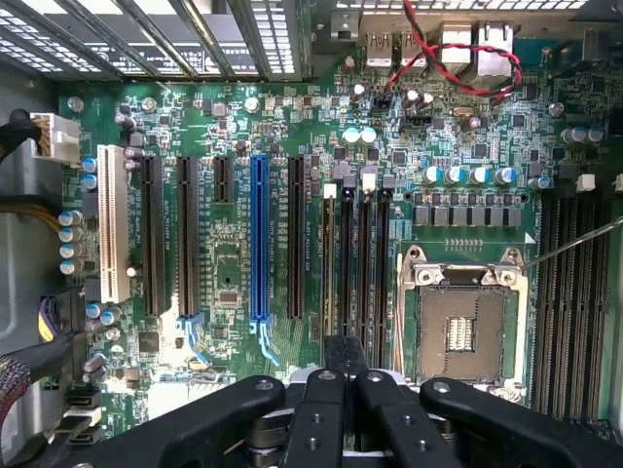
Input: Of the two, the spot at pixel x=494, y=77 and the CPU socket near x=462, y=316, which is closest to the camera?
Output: The spot at pixel x=494, y=77.
